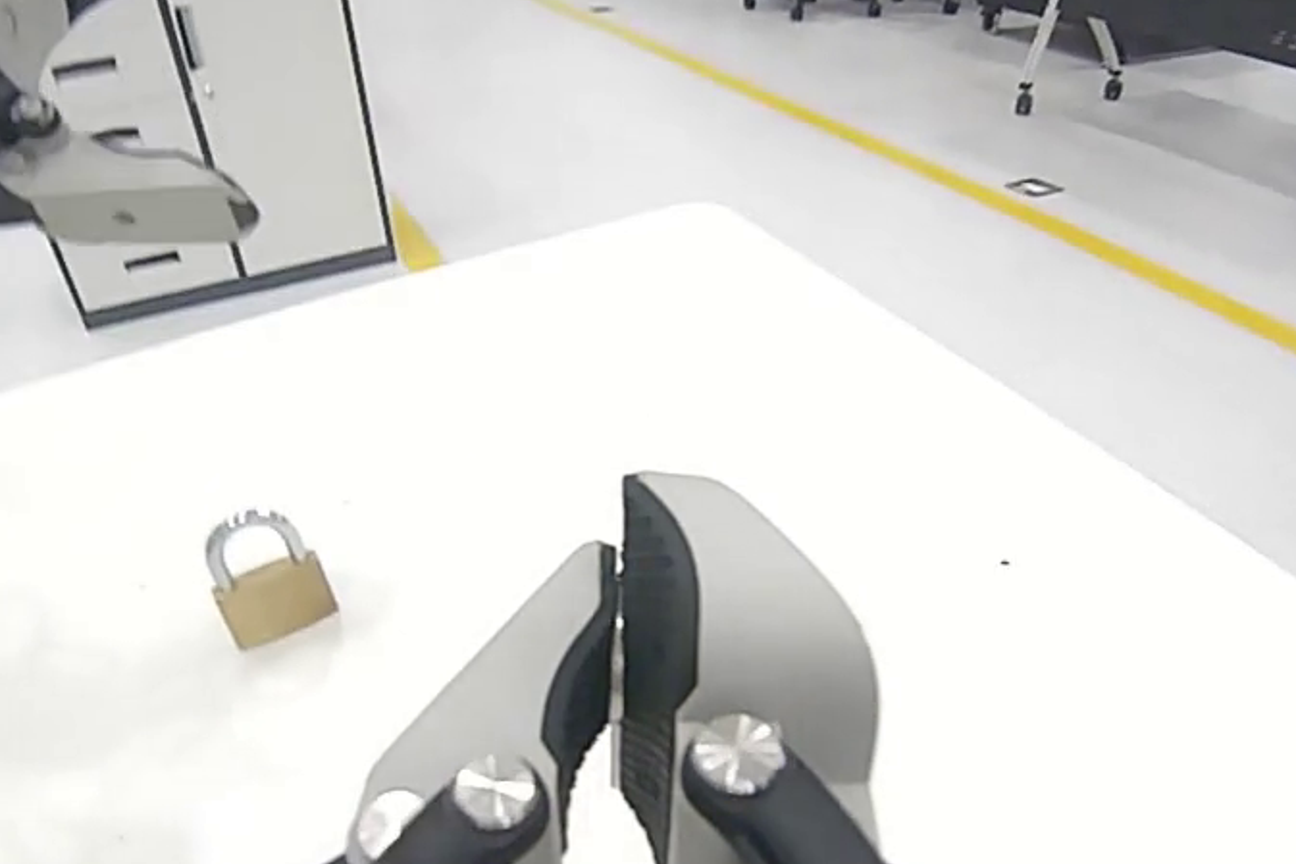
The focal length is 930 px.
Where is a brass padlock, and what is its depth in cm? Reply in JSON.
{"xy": [284, 595], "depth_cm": 38.8}
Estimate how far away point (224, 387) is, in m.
0.564
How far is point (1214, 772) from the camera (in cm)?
30.3
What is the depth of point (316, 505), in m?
0.464
